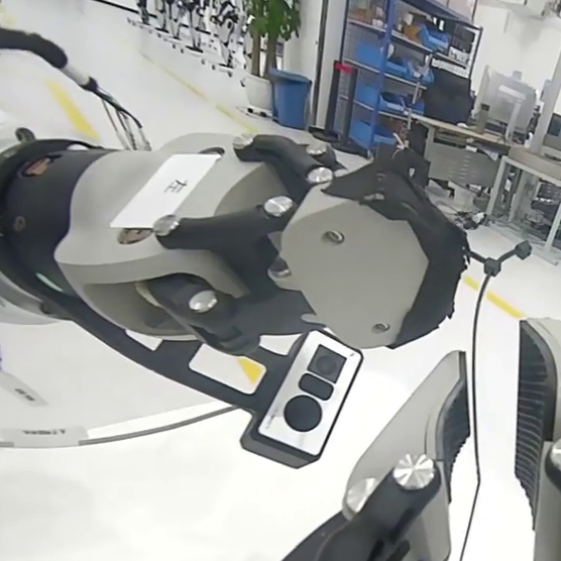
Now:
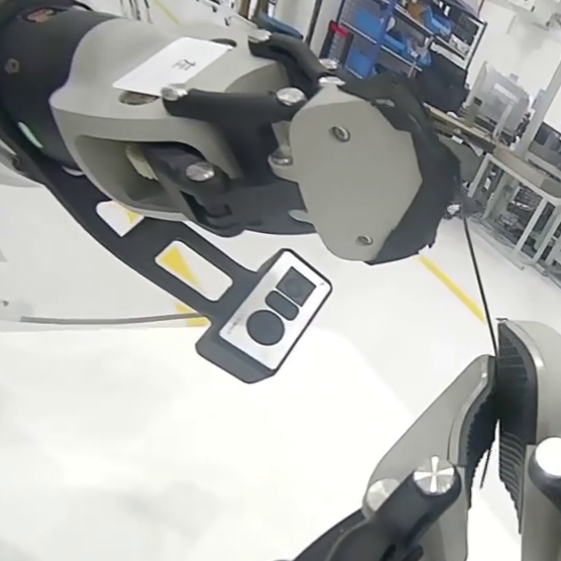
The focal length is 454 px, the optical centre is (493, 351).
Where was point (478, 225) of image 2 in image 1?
[506, 232]
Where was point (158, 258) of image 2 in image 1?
[191, 364]
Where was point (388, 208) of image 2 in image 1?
[399, 293]
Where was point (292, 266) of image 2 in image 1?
[320, 344]
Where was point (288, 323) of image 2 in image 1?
[324, 403]
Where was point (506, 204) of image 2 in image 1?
[529, 202]
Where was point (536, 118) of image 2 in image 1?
[546, 110]
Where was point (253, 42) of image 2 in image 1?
[239, 148]
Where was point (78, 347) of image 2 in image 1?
[148, 432]
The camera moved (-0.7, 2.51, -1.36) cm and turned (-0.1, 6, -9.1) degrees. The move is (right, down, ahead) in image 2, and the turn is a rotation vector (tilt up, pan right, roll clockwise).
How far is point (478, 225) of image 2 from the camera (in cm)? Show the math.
Match in image 1: (506, 232)
Lens distortion: small
Corrected for the turn = (506, 232) rotated by (0.1, -6, 9.1) degrees = (477, 231)
Shift in y = 231 - 225 = 6 px, too small to triangulate
Depth by eye: about 419.5 cm
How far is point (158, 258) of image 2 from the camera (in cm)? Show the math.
Match in image 1: (191, 364)
Lens distortion: small
Corrected for the turn = (191, 364) rotated by (0.1, -6, 9.1) degrees = (119, 308)
Shift in y = 308 - 258 = 50 px
Pixels from centre = 308 - 351 = -43 px
Depth = (focal length * move down - pixels from centre * move ahead) / shift = (454 * 2.51 - (-43) * (-1.36)) / 50 = (1139.54 - 58.48) / 50 = 1081.06 / 50 = 21.6 cm
